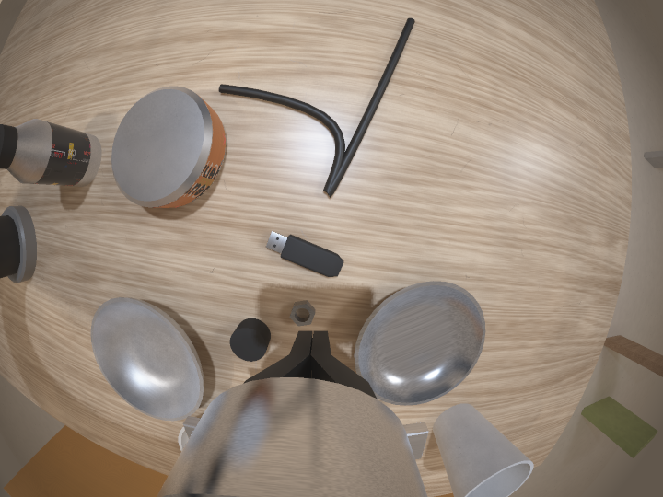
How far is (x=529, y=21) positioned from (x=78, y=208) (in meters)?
0.502

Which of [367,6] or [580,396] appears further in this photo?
[580,396]

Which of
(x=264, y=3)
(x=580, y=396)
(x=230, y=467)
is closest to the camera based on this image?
(x=230, y=467)

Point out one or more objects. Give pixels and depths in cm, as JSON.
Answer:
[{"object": "cap", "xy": [250, 340], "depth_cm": 17.8}, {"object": "plug", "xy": [306, 254], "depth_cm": 18.2}, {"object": "bowl", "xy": [420, 342], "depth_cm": 20.1}, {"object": "can", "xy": [168, 148], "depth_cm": 14.4}, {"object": "cup", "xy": [478, 455], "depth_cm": 14.6}, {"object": "nut", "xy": [302, 319], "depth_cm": 19.4}]

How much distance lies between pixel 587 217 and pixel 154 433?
1.723 ft

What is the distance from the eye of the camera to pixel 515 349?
213 millimetres

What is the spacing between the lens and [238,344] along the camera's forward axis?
17.8 centimetres

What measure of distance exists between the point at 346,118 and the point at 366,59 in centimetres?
5.5

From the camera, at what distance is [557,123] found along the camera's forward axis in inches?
7.34

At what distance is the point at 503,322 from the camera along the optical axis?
0.208 metres

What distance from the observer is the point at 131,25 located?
0.154 m

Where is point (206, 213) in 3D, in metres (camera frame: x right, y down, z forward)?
(-0.091, -0.026, 0.184)

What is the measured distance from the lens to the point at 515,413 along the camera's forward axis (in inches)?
8.92

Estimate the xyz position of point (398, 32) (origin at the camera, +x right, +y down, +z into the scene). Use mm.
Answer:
(55, -177, 172)

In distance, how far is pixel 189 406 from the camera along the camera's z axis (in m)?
0.179

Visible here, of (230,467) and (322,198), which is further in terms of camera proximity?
(322,198)

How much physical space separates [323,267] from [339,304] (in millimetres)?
33

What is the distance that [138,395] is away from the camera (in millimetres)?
180
